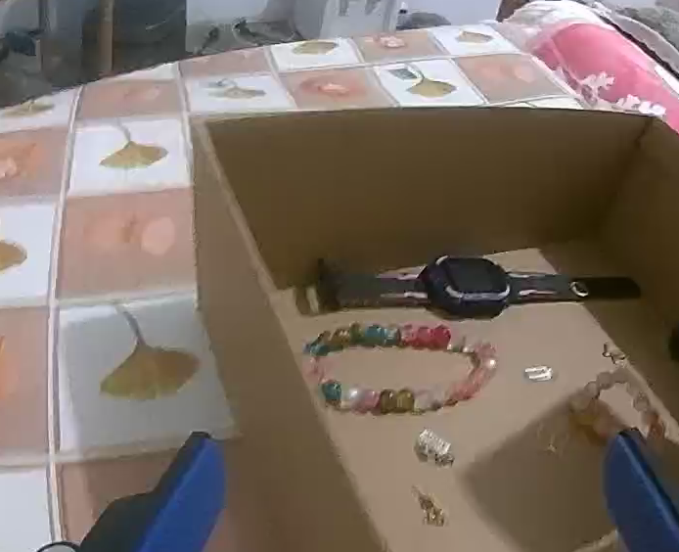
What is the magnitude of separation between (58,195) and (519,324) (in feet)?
1.03

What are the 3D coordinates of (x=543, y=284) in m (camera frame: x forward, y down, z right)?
(0.370, 0.005, 0.130)

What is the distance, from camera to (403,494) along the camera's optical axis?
256 millimetres

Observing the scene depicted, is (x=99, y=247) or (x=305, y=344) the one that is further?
(x=99, y=247)

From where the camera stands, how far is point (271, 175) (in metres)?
0.29

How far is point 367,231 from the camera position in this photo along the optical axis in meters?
0.34

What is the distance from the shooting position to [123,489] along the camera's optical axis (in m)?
0.24

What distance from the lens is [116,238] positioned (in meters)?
0.36

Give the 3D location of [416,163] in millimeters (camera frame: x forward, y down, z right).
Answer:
(317, -60, 41)

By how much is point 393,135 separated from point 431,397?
13.5 centimetres

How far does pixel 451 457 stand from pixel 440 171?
15.5 cm

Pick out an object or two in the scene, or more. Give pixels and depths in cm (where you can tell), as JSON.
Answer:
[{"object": "open cardboard box", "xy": [315, 212], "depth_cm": 31.4}, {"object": "dark watch", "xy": [462, 286], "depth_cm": 34.4}, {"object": "peach bead bracelet", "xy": [603, 420]}, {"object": "table", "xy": [22, 300], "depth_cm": 30.6}, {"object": "multicoloured bead bracelet", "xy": [403, 369]}]

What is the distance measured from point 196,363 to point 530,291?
20.6 cm

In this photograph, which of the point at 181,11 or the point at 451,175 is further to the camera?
the point at 181,11

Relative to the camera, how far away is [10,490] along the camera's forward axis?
0.23 m

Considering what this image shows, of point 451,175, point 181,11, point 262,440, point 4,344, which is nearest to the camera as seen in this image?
point 262,440

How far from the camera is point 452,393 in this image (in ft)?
0.98

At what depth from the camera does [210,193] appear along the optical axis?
24.0 centimetres
